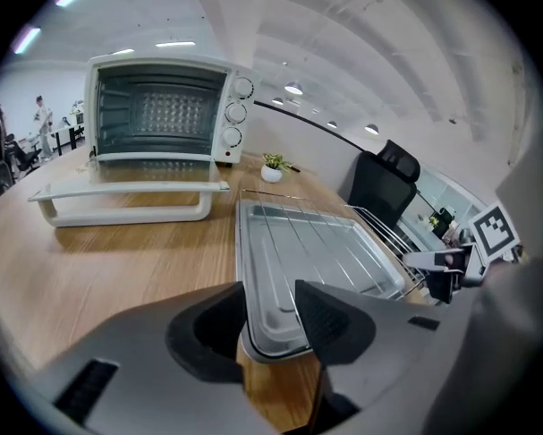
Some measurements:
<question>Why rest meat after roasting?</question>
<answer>Resting lets the juices settle back into the meat, so less runs out when it is cut.</answer>
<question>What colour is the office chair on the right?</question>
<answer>The office chair is black.</answer>
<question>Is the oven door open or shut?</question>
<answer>The oven door is open.</answer>
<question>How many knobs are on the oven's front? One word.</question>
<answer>Three</answer>
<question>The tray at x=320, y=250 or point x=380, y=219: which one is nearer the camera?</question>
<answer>the tray at x=320, y=250</answer>
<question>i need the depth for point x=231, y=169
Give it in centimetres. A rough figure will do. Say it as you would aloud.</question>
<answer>thirty-seven centimetres</answer>
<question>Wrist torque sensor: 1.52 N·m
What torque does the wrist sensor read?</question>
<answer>The wrist torque sensor reads 1.52 N·m.</answer>
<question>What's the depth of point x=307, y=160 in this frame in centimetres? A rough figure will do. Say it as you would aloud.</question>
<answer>seventy centimetres</answer>
